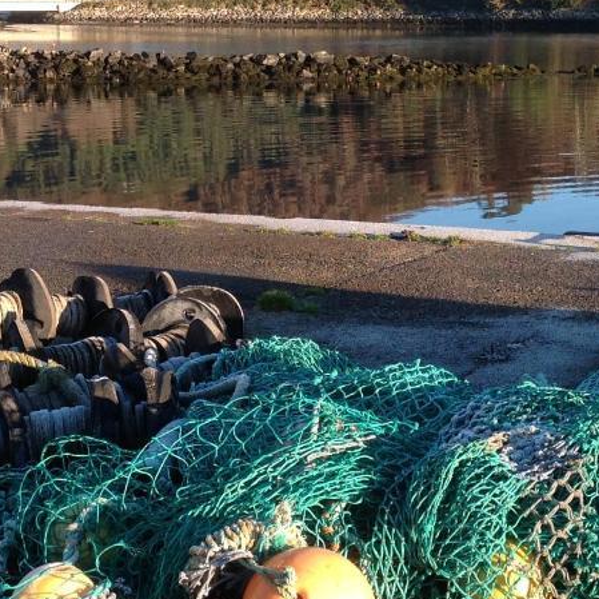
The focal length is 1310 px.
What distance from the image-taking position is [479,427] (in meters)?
4.30

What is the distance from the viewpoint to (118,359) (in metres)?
6.13

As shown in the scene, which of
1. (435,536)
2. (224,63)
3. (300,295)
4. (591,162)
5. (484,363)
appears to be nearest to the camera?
(435,536)

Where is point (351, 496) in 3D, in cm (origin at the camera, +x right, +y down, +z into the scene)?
(17, 63, 423)

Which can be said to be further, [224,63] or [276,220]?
[224,63]

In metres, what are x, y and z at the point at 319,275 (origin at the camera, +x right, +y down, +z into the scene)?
(0.16, -0.19, 10.28)

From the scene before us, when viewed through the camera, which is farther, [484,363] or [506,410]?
[484,363]

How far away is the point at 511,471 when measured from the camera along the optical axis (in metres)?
4.06

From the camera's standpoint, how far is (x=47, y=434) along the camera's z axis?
540 cm

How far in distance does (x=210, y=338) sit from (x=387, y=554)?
9.72 feet

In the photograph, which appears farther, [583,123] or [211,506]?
[583,123]

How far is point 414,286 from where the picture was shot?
9.76m

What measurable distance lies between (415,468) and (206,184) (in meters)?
18.7

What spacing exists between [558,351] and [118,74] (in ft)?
144

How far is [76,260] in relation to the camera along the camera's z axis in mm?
11235

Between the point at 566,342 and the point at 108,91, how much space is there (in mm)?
38850

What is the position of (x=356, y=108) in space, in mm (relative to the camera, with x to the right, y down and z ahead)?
(1636, -5443, 37327)

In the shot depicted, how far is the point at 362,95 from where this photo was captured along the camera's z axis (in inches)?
1659

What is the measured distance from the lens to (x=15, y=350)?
21.3 ft

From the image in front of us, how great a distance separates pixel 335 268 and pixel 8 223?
4.24m

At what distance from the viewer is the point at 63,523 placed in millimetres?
4302

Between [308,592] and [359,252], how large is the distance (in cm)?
753

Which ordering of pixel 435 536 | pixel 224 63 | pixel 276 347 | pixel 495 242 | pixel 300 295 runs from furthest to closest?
pixel 224 63
pixel 495 242
pixel 300 295
pixel 276 347
pixel 435 536
